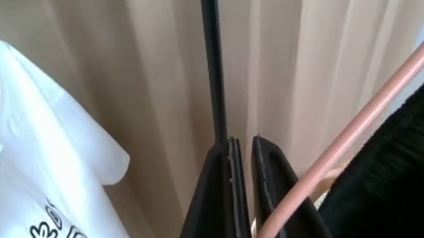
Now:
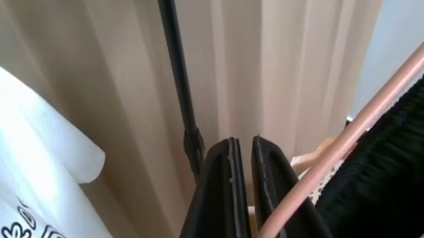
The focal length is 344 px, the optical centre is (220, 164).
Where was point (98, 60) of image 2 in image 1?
[131, 63]
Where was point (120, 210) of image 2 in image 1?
[140, 212]
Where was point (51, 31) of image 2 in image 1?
[88, 34]
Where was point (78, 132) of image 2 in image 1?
[106, 134]
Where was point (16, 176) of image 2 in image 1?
[45, 175]
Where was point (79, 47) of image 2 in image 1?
[113, 50]
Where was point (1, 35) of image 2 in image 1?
[40, 35]
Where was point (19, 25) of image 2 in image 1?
[57, 26]
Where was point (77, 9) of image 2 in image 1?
[115, 13]
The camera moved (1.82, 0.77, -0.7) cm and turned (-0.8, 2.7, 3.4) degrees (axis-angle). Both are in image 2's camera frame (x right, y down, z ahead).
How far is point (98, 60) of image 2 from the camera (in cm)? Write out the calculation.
Same point in image 1: (131, 63)
Lens distortion: small
Without the rotation = (131, 63) rotated by (0.8, -2.7, -3.4) degrees = (107, 62)
Parallax in x = 107 - 98 = 9 px, too small to triangulate
Depth by eye ≈ 59.5 cm
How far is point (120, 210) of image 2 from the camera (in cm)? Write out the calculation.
Same point in image 1: (140, 212)
Lens distortion: small
Without the rotation = (140, 212) rotated by (0.8, -2.7, -3.4) degrees = (126, 213)
Parallax in x = 126 - 120 = 6 px, too small to triangulate
Depth by eye ≈ 97.9 cm
